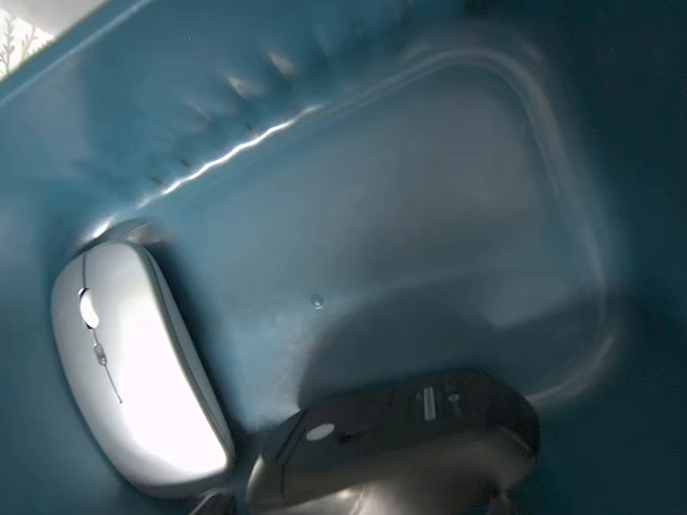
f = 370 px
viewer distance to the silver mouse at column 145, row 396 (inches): 5.8
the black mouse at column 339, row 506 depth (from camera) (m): 0.109
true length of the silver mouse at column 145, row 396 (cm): 10.5
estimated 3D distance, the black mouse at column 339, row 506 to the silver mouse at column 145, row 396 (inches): 3.6
